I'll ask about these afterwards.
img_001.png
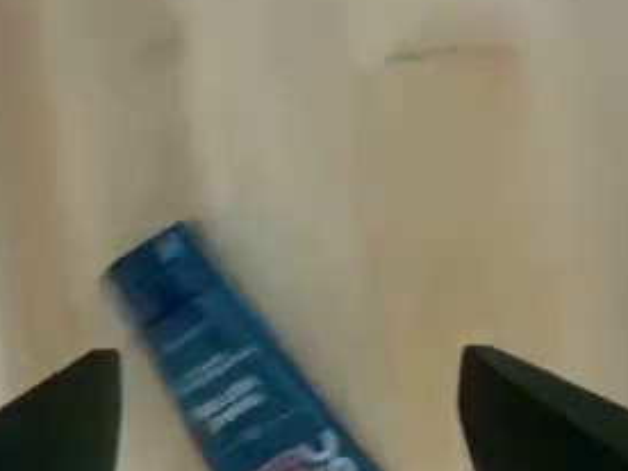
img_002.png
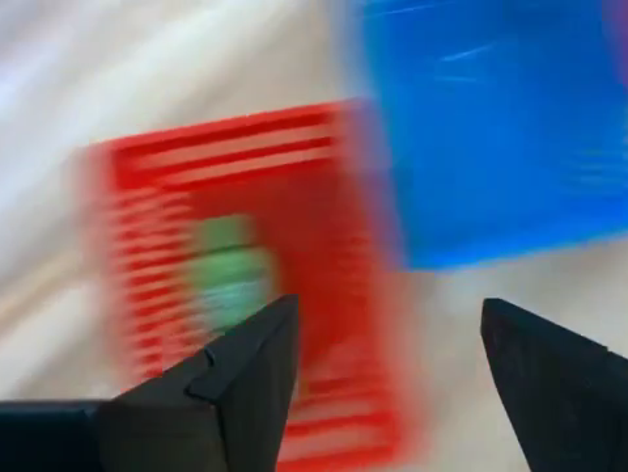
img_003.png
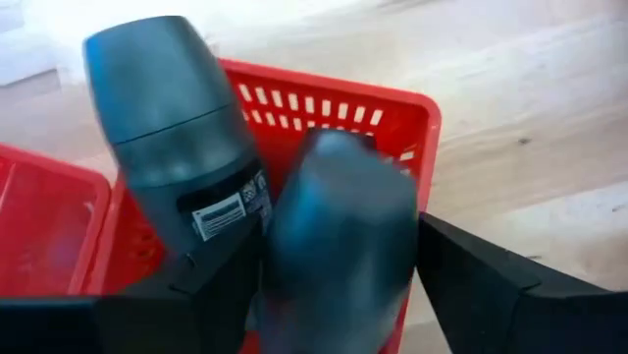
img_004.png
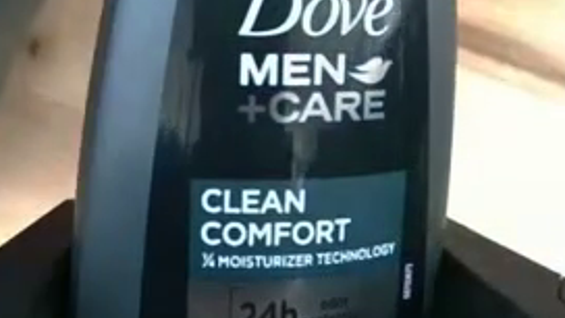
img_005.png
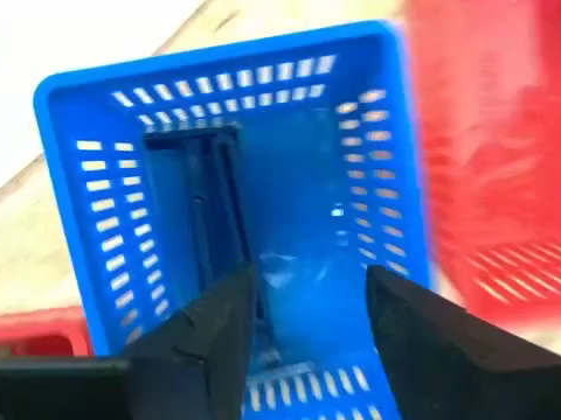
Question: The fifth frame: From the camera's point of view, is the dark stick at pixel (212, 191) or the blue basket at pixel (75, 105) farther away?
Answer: The dark stick.

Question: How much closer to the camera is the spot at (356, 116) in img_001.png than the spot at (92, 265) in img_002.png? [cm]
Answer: 3.6cm.

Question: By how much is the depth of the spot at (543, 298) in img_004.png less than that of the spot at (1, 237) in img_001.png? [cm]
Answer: 14.7cm.

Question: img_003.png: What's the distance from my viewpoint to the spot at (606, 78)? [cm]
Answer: 16.8cm.

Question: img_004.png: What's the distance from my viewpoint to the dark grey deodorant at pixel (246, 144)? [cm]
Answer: 7.0cm.

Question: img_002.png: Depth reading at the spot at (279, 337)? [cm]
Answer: 8.6cm.

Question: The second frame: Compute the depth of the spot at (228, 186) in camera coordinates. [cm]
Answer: 22.2cm.

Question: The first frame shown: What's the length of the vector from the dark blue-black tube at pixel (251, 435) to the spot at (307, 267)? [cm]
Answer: 4.8cm.

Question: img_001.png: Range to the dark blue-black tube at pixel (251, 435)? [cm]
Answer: 19.1cm.

